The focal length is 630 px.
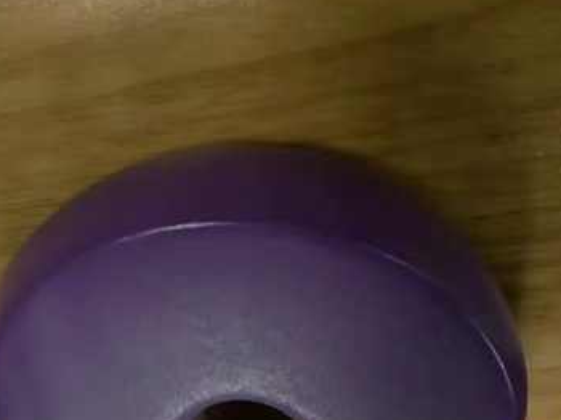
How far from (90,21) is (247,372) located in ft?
0.156

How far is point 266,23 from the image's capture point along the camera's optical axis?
0.075 metres

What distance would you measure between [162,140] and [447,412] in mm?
51

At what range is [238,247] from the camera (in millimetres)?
71

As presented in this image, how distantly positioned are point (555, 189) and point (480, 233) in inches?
0.46

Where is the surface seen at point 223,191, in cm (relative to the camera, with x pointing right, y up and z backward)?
(-0.7, 0.2, -7.4)

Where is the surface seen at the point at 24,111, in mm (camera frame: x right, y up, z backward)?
(-34, 13, -82)

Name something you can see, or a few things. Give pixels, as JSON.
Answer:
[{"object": "purple ring", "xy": [250, 395]}]

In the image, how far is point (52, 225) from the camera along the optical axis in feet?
0.268

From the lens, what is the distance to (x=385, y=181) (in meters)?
0.083

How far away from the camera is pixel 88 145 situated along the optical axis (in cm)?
8.4

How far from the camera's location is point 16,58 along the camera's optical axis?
7.8 centimetres

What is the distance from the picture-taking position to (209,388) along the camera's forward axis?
0.263 feet

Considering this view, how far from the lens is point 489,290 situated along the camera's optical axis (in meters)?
0.082
